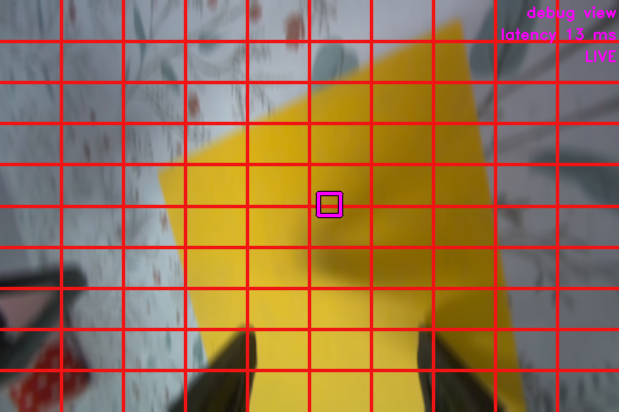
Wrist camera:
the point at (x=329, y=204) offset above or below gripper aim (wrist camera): 4.0 centimeters up.
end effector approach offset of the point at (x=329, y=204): 3.4 centimeters.
